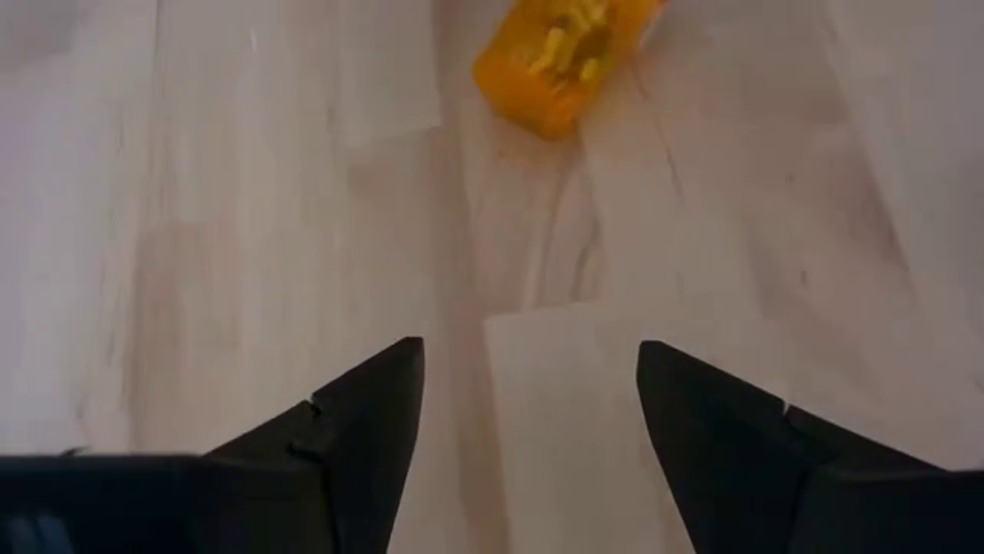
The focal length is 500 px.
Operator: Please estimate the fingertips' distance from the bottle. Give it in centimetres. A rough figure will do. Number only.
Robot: 13
